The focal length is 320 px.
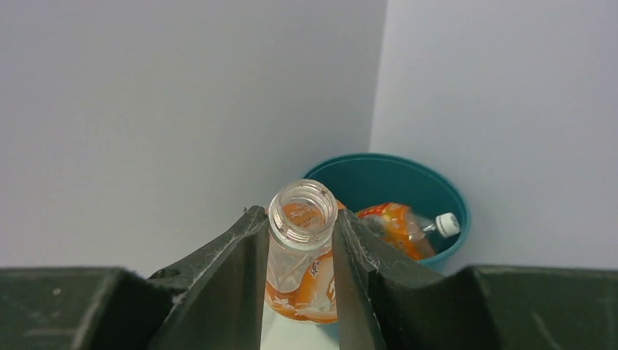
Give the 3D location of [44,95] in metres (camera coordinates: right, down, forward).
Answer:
(-0.279, -0.084, 0.332)

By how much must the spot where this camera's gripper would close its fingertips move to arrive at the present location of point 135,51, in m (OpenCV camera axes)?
(-0.193, -0.159, 0.209)

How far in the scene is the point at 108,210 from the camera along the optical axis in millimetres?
430

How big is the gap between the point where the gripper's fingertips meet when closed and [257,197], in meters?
0.427

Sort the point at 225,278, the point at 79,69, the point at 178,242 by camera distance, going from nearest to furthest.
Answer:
the point at 225,278, the point at 79,69, the point at 178,242

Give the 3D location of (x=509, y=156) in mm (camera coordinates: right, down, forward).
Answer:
(279, -25, 431)

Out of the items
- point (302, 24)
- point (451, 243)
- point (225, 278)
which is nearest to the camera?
point (225, 278)

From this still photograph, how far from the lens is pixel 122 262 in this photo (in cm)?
47.9

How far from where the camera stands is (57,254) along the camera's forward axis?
419 mm

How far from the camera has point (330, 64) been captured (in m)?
0.515

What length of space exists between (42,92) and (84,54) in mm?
59

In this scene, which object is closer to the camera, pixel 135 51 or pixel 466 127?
pixel 135 51

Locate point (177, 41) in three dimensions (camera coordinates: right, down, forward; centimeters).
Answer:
(-15.5, -16.0, 37.7)

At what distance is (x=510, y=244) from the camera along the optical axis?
0.469 m

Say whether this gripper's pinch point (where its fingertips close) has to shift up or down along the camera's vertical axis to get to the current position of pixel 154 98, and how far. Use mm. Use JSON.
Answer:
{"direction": "up", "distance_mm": 113}

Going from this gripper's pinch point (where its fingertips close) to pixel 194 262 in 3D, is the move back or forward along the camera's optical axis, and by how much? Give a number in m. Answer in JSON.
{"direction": "back", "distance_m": 0.069}

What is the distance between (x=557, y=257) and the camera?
0.419m

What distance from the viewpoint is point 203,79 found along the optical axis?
1.363 ft

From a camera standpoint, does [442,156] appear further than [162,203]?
Yes

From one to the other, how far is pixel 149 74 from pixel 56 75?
9.0 centimetres

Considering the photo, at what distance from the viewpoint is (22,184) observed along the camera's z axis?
36.0 centimetres

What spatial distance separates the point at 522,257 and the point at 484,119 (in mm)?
209

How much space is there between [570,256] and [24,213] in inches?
26.91

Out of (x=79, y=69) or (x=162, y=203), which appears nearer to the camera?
(x=79, y=69)

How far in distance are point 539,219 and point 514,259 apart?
82mm

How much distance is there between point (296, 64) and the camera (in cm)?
48.0

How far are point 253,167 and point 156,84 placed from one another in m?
0.200
